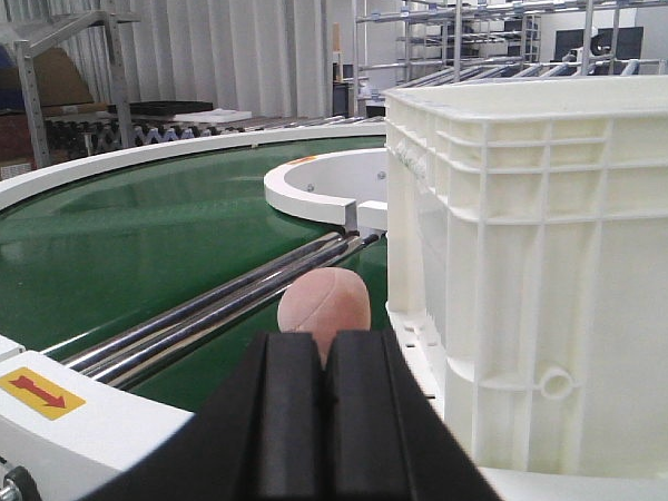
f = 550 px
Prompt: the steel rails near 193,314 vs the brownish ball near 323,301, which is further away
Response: The steel rails.

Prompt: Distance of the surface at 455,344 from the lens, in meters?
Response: 0.315 m.

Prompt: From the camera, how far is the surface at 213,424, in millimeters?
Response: 85 mm.

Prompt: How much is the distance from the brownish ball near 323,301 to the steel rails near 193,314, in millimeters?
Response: 217 mm.

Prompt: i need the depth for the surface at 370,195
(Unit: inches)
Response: 51.5 in.

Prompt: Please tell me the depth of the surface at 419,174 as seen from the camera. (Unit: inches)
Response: 14.9 in.

